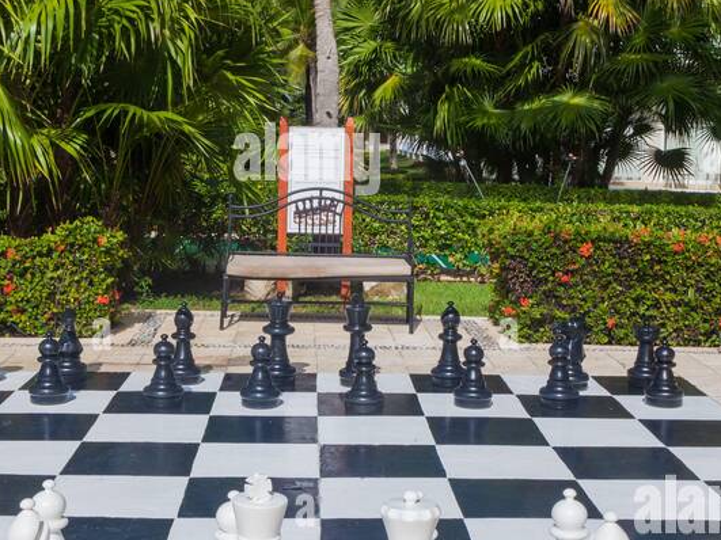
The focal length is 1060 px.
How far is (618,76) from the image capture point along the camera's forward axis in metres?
13.3

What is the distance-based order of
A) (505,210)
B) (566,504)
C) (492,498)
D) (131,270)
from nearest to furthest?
(566,504), (492,498), (131,270), (505,210)

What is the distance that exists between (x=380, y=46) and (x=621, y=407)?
8.93 m

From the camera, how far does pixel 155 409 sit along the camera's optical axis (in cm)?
622

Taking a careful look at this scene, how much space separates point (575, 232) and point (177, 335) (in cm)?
336

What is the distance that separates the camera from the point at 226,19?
943 centimetres

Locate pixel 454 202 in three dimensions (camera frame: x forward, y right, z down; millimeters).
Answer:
(12612, 1097, -802)

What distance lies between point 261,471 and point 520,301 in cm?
398

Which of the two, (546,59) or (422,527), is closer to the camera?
(422,527)

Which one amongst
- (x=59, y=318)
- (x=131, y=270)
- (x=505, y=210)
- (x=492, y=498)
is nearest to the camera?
(x=492, y=498)

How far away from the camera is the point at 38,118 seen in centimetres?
832

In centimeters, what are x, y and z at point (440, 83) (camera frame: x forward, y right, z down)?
(1407, 105, -248)

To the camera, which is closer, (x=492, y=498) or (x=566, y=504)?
(x=566, y=504)

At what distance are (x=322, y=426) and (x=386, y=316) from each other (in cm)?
333

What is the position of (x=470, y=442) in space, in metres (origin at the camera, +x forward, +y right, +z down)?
(5.72, 0.58, 0.91)

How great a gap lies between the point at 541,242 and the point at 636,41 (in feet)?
18.5

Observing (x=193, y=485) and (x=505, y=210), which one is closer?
(x=193, y=485)

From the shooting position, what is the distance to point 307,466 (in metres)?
5.24

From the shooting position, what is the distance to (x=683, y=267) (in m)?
8.53

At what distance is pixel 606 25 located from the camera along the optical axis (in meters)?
13.1

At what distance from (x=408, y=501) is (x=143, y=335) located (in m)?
5.41

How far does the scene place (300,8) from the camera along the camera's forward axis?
22.6 metres

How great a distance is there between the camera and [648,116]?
48.1 ft
